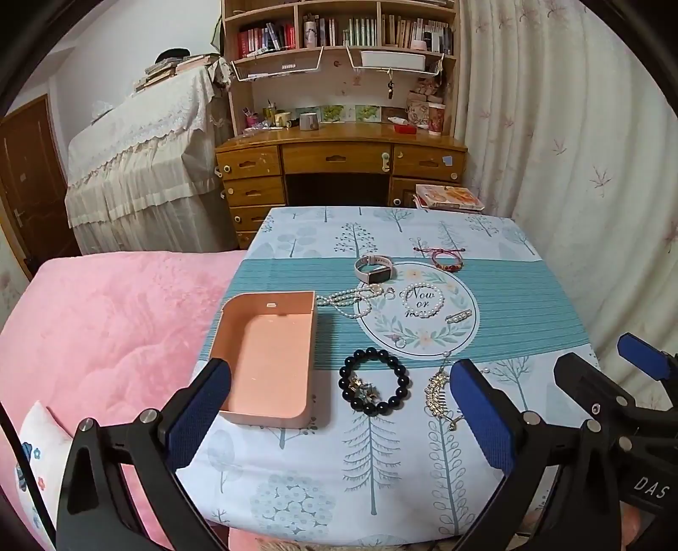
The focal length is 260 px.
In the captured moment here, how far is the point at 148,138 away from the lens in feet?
3.122

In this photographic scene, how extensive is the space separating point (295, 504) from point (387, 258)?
0.397 m

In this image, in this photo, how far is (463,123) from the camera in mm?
976

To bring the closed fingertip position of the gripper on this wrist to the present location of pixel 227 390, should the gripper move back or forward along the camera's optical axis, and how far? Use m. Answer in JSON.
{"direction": "back", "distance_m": 0.030}

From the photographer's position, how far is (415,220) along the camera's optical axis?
22.64 inches

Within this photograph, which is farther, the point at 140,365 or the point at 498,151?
the point at 498,151

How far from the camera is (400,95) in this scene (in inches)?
47.17

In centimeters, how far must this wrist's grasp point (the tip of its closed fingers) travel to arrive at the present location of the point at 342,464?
18.7

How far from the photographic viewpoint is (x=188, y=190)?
1.078 metres

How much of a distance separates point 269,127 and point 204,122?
0.385 metres

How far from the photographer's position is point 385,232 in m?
0.540

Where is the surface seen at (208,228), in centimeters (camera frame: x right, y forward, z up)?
(-69.2, 125.6, 31.7)

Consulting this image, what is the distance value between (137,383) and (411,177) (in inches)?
48.68

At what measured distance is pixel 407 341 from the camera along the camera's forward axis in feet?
1.138

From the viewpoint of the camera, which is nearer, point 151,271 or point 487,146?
point 151,271

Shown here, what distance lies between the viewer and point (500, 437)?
61mm

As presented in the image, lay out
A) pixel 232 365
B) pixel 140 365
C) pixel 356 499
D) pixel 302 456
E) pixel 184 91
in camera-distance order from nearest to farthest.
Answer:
pixel 356 499 < pixel 302 456 < pixel 232 365 < pixel 140 365 < pixel 184 91

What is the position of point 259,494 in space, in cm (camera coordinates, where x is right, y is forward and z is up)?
(-8.3, 20.6, -22.3)

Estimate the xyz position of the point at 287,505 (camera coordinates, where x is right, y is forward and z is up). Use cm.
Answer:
(-5.2, 19.8, -22.9)

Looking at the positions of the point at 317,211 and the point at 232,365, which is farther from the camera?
the point at 317,211

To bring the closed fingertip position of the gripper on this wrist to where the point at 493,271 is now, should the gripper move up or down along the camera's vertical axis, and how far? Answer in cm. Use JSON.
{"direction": "up", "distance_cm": 6.5}

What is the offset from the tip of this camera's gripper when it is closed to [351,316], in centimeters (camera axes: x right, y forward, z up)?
(2.1, 25.0, -0.7)

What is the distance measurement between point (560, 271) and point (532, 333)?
0.905 feet

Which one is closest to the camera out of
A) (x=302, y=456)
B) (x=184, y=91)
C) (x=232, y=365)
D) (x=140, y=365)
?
(x=302, y=456)

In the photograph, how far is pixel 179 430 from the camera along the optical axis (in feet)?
0.205

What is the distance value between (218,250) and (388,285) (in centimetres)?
122.0

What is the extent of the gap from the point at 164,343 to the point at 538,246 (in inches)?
40.49
